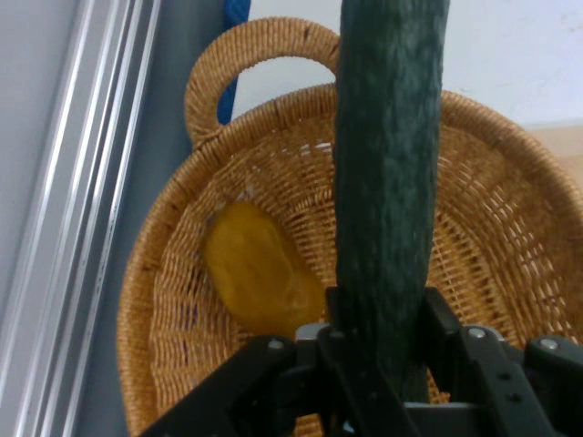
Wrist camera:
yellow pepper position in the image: [259, 270]
